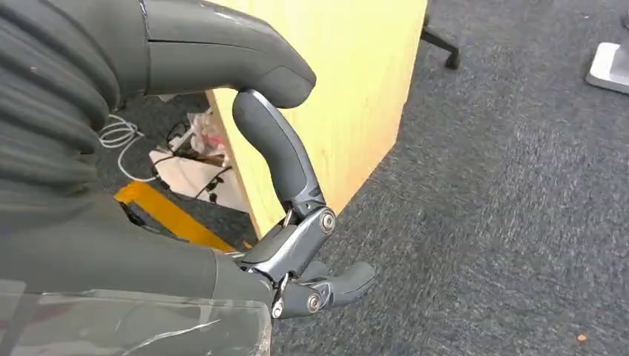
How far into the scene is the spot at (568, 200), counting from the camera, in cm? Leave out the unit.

80.9

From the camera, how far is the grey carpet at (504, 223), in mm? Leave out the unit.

781

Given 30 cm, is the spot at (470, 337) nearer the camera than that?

no

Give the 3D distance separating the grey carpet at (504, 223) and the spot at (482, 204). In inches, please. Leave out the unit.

2.6

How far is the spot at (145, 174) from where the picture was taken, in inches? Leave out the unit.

36.0

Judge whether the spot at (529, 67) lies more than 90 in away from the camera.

no

